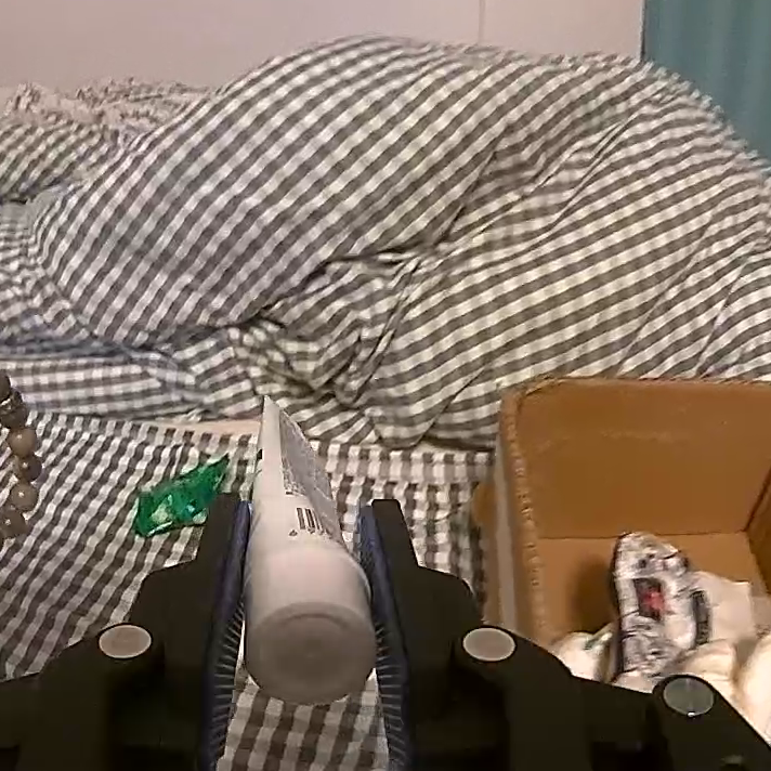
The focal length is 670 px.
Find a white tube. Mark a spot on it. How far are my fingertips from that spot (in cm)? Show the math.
Where the fingertips would meet: pixel (310, 527), depth ≈ 12.9 cm
White tube: pixel (301, 558), depth ≈ 9.9 cm
Ahead = object depth − fingertip depth = 9.9 − 12.9 = -3.0 cm
Right of the fingertips ≈ -0.2 cm
Down from the fingertips ≈ -0.3 cm
Total distance = √(ahead² + right² + down²) = √((-3.0)² + (-0.2)² + (-0.3)²) = 3.0 cm
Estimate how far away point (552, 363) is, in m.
0.496
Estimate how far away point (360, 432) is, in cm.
59.3
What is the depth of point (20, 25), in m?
1.328
